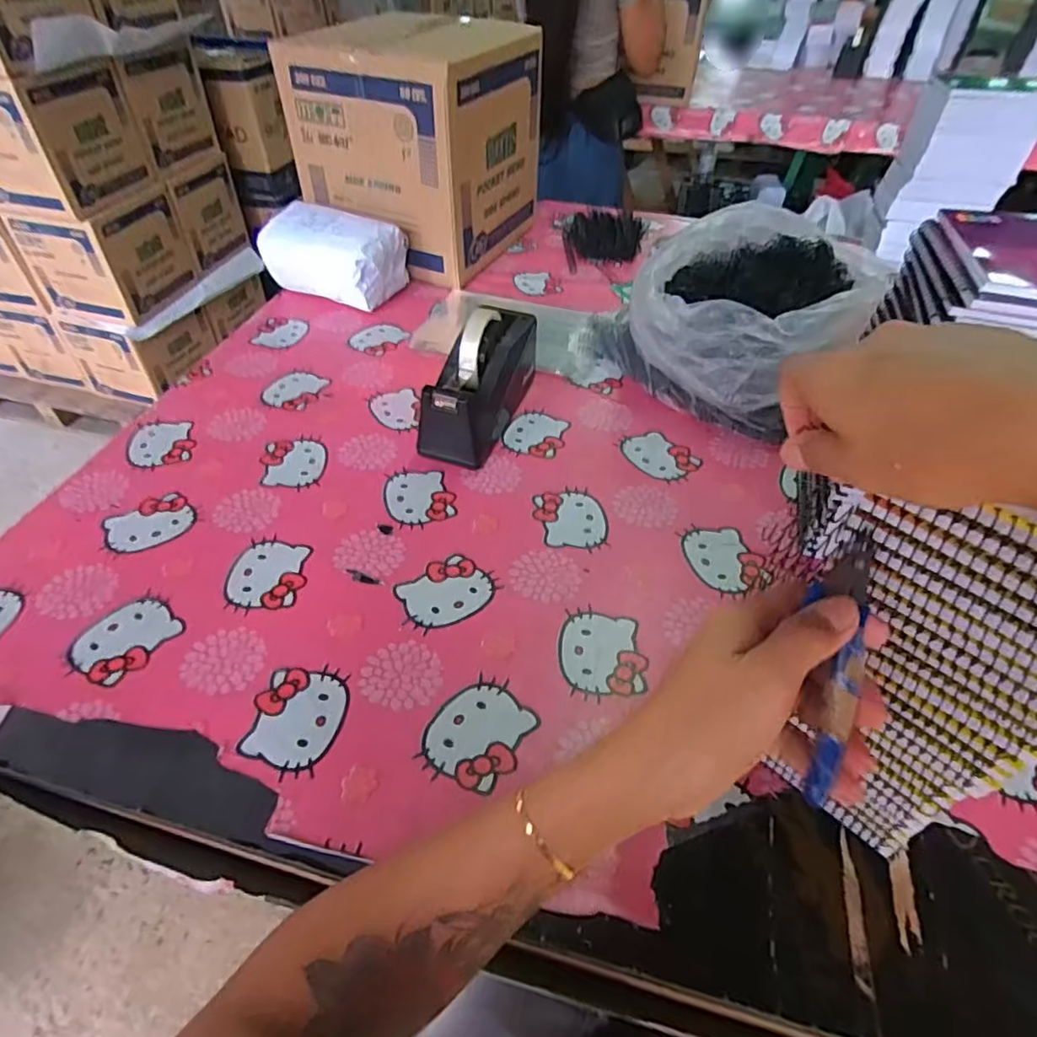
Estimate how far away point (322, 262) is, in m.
0.851
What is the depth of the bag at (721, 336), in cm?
76.2
